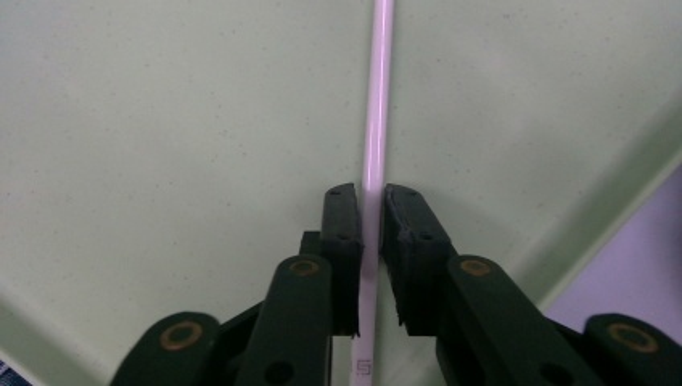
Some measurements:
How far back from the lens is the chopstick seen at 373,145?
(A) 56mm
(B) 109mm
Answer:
(B) 109mm
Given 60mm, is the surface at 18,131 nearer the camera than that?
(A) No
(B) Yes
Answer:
(A) No
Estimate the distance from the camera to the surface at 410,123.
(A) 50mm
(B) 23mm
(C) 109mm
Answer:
(C) 109mm
